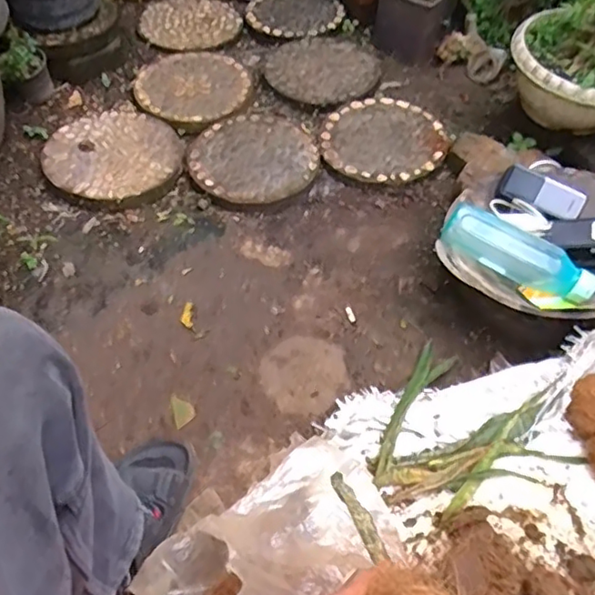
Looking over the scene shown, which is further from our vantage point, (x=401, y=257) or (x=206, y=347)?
(x=401, y=257)

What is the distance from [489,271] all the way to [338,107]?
489mm

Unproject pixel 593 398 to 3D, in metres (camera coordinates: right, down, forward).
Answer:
(0.384, 0.130, 0.775)

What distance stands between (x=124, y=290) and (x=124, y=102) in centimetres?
45.9

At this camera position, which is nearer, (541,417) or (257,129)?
(541,417)

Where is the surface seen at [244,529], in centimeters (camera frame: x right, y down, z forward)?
(-5.7, 24.7, 63.5)

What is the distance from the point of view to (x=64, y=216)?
103.9 centimetres

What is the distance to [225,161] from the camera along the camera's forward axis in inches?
43.47

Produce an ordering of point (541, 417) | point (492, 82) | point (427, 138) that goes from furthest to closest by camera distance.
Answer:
point (492, 82) > point (427, 138) > point (541, 417)

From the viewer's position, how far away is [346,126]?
1.165 m

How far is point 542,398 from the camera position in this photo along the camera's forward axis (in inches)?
31.58

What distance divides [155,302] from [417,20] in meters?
0.839

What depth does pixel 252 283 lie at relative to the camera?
3.225ft

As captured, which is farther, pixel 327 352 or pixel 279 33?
pixel 279 33

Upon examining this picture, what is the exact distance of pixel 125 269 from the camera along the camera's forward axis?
97.9 centimetres

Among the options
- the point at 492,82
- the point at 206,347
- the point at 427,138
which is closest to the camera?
the point at 206,347

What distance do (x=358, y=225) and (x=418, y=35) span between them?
20.32 inches

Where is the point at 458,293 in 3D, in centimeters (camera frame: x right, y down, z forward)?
(25.5, -0.6, 94.1)

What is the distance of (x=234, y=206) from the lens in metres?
1.062

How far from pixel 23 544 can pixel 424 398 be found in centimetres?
60.8

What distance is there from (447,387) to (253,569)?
1.287 feet

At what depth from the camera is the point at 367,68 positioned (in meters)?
1.267

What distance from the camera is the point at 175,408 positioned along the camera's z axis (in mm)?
833
